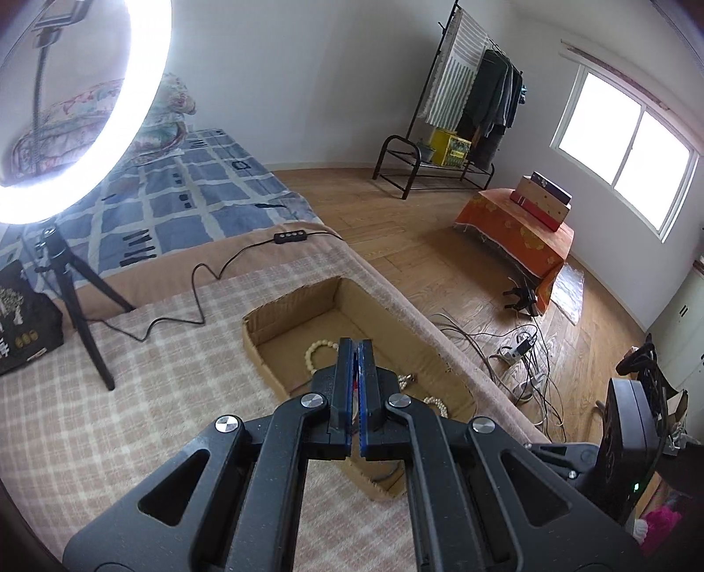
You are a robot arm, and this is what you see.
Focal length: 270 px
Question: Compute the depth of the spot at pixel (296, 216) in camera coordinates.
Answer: Around 63.2 cm

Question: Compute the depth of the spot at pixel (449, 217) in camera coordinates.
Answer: Around 177.4 cm

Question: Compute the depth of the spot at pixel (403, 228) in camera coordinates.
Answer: Around 143.8 cm

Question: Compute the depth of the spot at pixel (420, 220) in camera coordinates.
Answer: Around 158.6 cm

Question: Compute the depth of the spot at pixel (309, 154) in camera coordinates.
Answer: Around 169.7 cm

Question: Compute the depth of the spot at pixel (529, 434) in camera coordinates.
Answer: Around 31.5 cm

